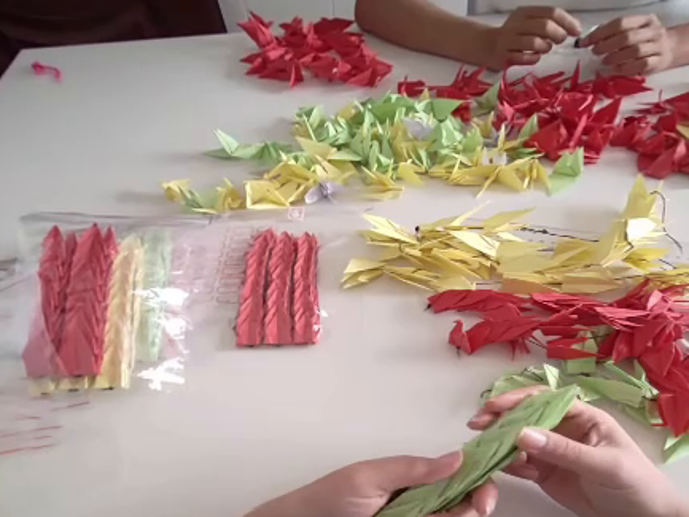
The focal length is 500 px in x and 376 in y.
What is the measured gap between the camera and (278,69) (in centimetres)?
83.3

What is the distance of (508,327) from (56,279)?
363 mm

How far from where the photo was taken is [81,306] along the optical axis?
16.05 inches

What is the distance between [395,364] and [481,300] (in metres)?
0.098

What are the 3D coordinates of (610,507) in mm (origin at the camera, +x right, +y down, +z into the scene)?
(149, 179, 233)

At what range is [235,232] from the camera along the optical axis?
1.783 ft

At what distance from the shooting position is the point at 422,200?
1.882 feet

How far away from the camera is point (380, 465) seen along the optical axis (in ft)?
0.787

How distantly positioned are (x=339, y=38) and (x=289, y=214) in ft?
1.605

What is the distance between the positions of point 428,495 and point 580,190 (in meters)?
0.456

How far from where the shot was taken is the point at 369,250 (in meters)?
0.492

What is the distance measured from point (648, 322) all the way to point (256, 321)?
309mm

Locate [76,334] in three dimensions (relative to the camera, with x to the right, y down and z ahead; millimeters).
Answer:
(-201, 77, 388)

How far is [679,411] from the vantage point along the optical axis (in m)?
0.298

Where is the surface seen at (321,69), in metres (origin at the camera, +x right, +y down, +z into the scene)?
(-0.026, -0.325, 0.827)

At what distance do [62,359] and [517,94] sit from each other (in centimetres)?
63.1

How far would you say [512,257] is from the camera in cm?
45.2

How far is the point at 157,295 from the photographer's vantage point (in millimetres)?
448
